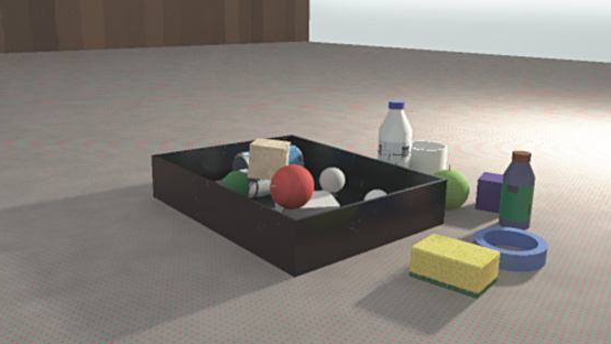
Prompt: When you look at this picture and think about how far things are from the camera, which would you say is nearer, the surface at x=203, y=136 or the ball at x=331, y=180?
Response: It's the ball at x=331, y=180.

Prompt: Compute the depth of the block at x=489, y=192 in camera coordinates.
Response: Depth: 0.950m.

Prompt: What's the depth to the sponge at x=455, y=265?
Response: About 0.674m.

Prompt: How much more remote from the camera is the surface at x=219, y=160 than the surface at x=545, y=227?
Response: 0.193m farther.

